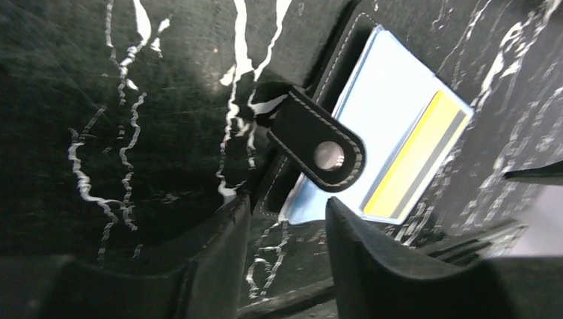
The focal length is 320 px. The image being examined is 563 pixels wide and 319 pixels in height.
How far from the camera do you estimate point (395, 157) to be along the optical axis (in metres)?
0.19

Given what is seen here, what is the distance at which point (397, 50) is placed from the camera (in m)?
0.14

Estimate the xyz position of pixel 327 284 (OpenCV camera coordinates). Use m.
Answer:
(0.009, 0.026, 0.066)

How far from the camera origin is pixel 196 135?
0.12 meters

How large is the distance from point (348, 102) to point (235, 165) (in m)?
0.06

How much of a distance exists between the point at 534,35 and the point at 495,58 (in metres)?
0.05

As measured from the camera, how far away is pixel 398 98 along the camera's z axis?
0.16 meters

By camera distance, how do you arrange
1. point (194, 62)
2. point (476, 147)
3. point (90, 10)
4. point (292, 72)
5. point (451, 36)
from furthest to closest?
point (476, 147), point (451, 36), point (292, 72), point (194, 62), point (90, 10)

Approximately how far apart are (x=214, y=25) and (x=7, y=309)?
92mm

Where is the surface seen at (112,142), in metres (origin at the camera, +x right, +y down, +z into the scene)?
(-0.054, -0.005, 0.104)

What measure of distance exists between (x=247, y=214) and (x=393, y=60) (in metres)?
0.10

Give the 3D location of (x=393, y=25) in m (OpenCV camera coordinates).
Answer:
(0.052, -0.062, 0.149)

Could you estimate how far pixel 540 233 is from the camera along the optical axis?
0.65 m

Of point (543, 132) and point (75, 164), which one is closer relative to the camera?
point (75, 164)

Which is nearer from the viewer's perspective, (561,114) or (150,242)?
(150,242)

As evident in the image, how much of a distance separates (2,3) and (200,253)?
73 mm

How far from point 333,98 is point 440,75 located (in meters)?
0.09

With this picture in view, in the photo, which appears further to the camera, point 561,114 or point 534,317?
point 561,114

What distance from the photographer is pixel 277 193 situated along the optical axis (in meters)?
0.16

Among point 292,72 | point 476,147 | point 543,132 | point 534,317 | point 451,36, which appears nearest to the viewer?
point 534,317

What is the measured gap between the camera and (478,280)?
3.3 centimetres

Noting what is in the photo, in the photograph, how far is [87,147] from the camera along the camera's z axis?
10.0cm

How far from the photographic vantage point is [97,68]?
91 mm
